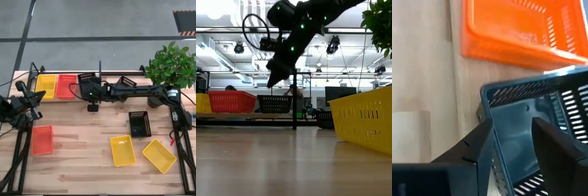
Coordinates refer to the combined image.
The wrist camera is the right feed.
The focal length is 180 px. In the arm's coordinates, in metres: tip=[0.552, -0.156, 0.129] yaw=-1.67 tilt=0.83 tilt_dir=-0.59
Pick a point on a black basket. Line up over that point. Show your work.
Black basket: at (556, 109)
Where the gripper would land: (459, 145)
Error right in the image: about 0.121 m
Error up in the image: about 0.051 m
Image right, in the arm's axes = (cos(yaw), sin(yaw)) = (cos(-1.67), sin(-1.67)) = (-0.099, -0.995)
Image up, in the arm's axes = (-sin(yaw), cos(yaw)) = (0.995, -0.099)
Move = error right * image right + error up * image up = 0.121 * (-0.099, -0.995) + 0.051 * (0.995, -0.099) = (0.039, -0.125) m
Goal = tip + move = (0.552, -0.156) + (0.039, -0.125) = (0.591, -0.281) m
Length of the move = sqrt(0.039^2 + (-0.125)^2) = 0.131 m
Lined up to begin with (within 0.02 m)? 0.131 >= 0.02, so no
